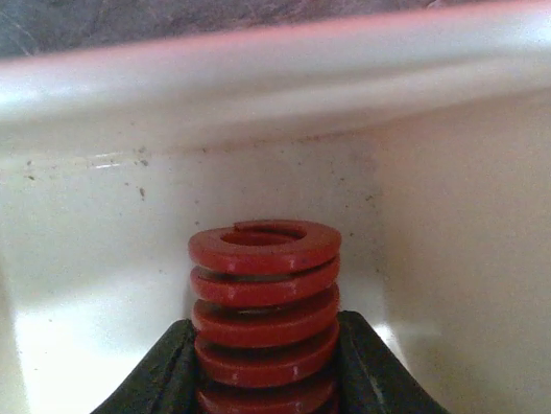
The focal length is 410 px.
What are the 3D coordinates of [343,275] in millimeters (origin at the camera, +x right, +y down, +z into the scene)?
(17, 17, 106)

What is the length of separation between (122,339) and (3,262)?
0.113ft

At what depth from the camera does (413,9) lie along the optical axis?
9.8 centimetres

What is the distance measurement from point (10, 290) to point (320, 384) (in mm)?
77

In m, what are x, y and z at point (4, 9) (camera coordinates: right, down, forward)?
(-0.062, -0.045, 0.089)

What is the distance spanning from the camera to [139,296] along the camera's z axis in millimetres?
101

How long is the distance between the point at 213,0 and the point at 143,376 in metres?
0.08

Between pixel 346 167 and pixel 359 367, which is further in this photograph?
pixel 346 167

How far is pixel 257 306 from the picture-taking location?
0.08 m

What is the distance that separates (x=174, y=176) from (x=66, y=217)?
2.8 cm

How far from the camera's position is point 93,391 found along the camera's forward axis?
10.3 cm

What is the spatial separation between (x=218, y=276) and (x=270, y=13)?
2.41 inches

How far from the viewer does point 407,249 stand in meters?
0.11

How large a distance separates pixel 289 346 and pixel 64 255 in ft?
0.20

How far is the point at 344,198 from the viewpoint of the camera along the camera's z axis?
103mm

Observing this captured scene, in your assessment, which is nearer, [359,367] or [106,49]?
[359,367]

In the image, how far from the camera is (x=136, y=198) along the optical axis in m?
0.10

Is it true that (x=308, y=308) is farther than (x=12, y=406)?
No

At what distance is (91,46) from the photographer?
0.302 feet

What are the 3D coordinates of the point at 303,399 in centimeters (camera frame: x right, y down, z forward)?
(0.5, 3.5, 7.6)

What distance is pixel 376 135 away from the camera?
0.333 feet
